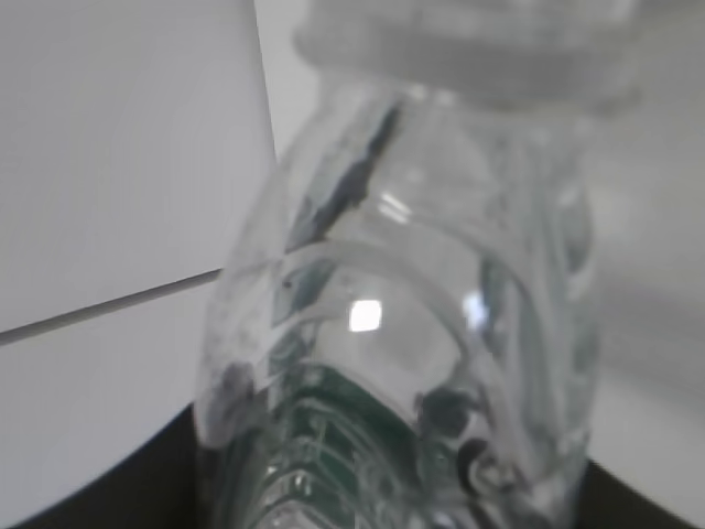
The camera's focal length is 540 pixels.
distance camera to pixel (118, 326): 0.350m
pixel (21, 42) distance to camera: 0.294m
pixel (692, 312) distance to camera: 0.193m
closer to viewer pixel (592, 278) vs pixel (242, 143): pixel (592, 278)
